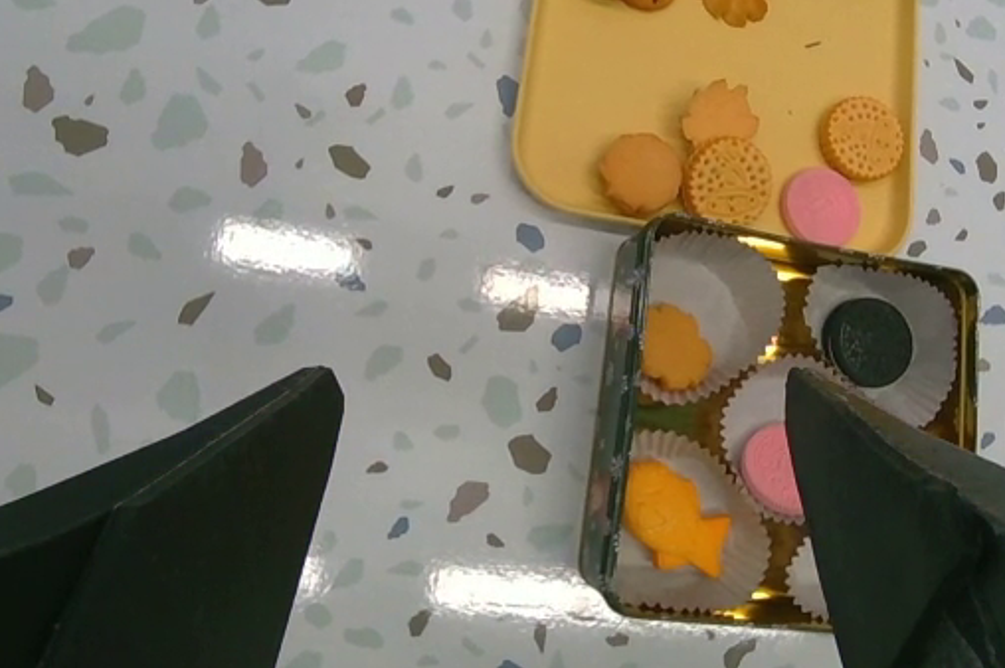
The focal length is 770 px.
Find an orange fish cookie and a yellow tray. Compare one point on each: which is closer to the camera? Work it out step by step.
Orange fish cookie: at (665, 520), depth ≈ 34.3 cm
Yellow tray: at (614, 70), depth ≈ 40.2 cm
Comparison: 34.3 < 40.2
Closer: orange fish cookie
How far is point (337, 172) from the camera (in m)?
0.359
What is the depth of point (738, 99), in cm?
39.5
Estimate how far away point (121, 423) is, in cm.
31.8
